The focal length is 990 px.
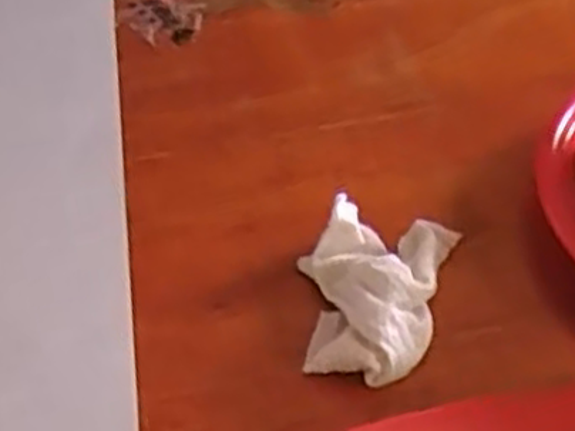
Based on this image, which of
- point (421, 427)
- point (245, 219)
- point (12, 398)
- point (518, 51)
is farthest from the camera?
point (12, 398)

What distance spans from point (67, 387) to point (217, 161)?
22.13 inches

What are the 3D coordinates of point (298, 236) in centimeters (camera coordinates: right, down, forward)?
(0.6, 1.2, 53.5)

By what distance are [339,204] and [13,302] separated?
0.700 meters

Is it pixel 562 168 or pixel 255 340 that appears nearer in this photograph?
pixel 255 340

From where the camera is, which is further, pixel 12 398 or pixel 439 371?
pixel 12 398

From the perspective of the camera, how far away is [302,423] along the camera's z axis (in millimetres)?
455

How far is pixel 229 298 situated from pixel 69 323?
2.065 feet

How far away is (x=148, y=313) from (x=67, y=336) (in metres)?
0.624

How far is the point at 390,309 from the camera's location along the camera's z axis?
1.511 ft

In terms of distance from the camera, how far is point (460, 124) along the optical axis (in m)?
0.598

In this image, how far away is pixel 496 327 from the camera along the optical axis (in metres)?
0.494

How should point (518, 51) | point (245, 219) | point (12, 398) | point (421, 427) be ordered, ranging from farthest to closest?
point (12, 398) → point (518, 51) → point (245, 219) → point (421, 427)

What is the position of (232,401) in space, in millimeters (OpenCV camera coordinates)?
(-26, 88, 463)

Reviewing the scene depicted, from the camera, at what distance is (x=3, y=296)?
1.119 m

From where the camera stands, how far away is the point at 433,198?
21.84 inches

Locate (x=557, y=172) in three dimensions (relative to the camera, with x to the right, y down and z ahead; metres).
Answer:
(0.153, -0.024, 0.560)

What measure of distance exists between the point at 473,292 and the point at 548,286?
40 millimetres

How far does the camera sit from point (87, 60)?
1673 mm

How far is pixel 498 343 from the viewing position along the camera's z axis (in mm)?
487

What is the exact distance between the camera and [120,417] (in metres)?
1.018

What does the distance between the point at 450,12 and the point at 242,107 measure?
181 mm

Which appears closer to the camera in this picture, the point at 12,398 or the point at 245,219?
the point at 245,219
